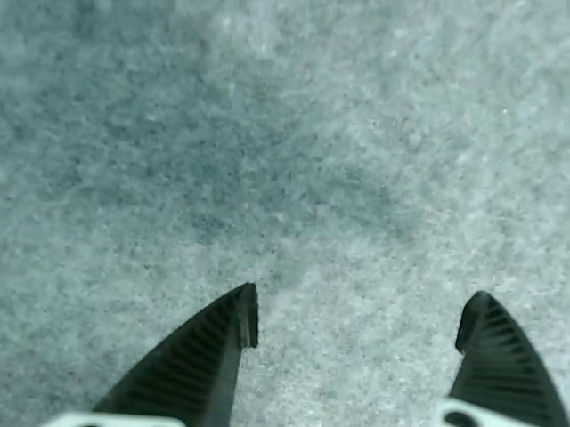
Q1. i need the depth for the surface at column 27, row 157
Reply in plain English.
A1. The image puts the surface at column 27, row 157 at a depth of 13.4cm.

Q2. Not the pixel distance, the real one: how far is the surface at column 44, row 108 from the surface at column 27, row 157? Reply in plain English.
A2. The distance of the surface at column 44, row 108 from the surface at column 27, row 157 is about 1.8cm.

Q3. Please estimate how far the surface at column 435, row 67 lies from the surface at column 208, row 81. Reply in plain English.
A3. The estimated distance from the surface at column 208, row 81 to the surface at column 435, row 67 is 7.5cm.

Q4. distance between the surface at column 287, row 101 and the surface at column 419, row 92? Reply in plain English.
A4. From the surface at column 287, row 101 to the surface at column 419, row 92 it is 4.5cm.

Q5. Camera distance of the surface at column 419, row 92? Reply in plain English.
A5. The scene depth at the surface at column 419, row 92 is 13.5cm.

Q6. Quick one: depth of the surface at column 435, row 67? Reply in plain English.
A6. From the lens, the surface at column 435, row 67 is about 13.4cm away.

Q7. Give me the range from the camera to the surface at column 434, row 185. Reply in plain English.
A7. The image puts the surface at column 434, row 185 at a depth of 14.2cm.

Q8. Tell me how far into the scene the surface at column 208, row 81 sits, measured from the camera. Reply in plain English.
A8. The surface at column 208, row 81 has a depth from the camera of 13.1cm.

